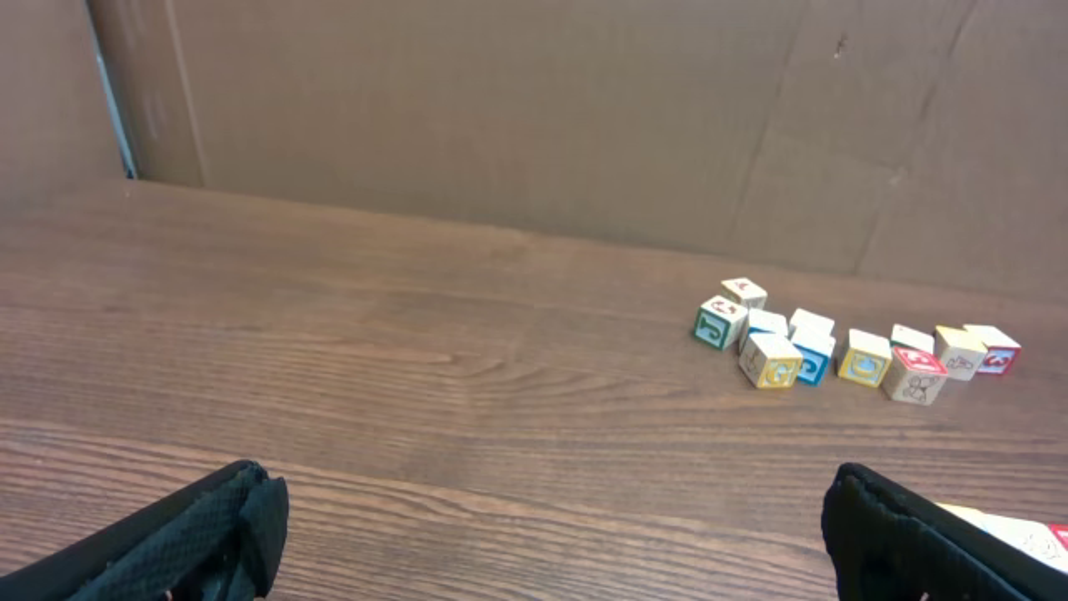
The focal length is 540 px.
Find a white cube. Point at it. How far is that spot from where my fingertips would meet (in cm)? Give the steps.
Where the fingertips would meet: at (530, 494), depth ≈ 9.5 cm
White cube: at (958, 344), depth ≈ 43.3 cm
Forward = object depth - fingertip depth = 43.3 - 9.5 = 33.8 cm
Right of the fingertips ≈ 34.3 cm
Down from the fingertips ≈ 0.0 cm
Total distance = √(forward² + right² + down²) = √(33.8² + 34.3² + 0.0²) = 48.2 cm
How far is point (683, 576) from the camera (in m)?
0.267
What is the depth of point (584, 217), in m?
0.626
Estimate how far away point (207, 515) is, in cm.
8.0
